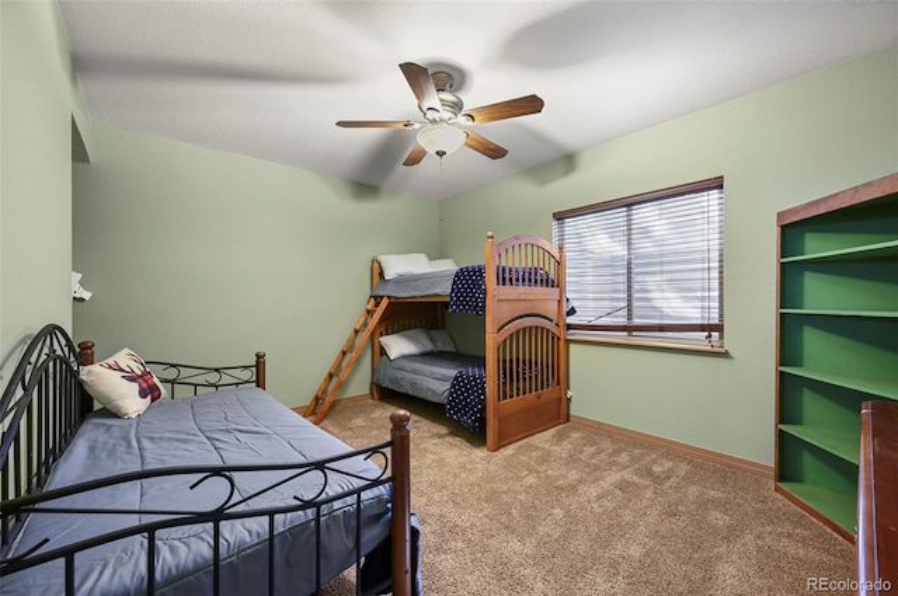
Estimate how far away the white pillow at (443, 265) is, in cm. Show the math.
Endpoints: (430, 265), (456, 263)
Actual span ≈ 28.5 cm
Apparent span = √((456 - 430)² + (265 - 263)²) = 26 px
Focal length ≈ 370 px
Depth = focal length · actual span / apparent span = 370 · 28.5 / 26 = 405.6 cm
